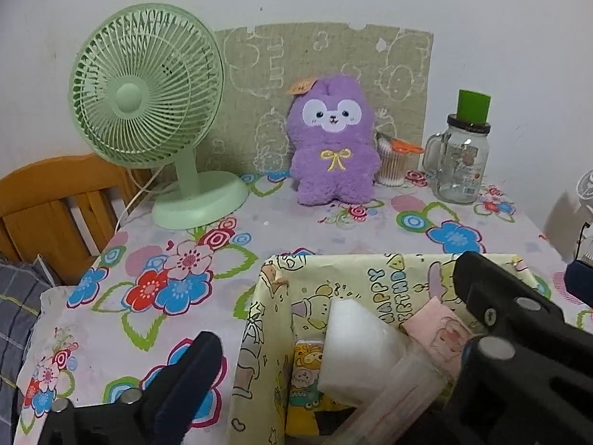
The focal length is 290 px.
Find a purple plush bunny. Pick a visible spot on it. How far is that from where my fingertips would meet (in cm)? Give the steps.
Where the fingertips would meet: pixel (339, 327), depth ≈ 13.1 cm
Purple plush bunny: pixel (332, 141), depth ≈ 40.6 cm
Ahead = object depth − fingertip depth = 40.6 − 13.1 = 27.5 cm
Right of the fingertips ≈ -1.2 cm
Down from the fingertips ≈ -19.2 cm
Distance = √(ahead² + right² + down²) = √(27.5² + (-1.2)² + (-19.2)²) = 33.6 cm
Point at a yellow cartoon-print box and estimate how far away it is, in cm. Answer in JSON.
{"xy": [261, 361], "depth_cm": 14.4}
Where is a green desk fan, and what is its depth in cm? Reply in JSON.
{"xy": [151, 104], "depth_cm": 24.5}
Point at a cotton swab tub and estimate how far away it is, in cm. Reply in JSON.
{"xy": [392, 163], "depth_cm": 47.5}
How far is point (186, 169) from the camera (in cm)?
40.0
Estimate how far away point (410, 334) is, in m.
0.191
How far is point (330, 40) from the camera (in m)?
0.407
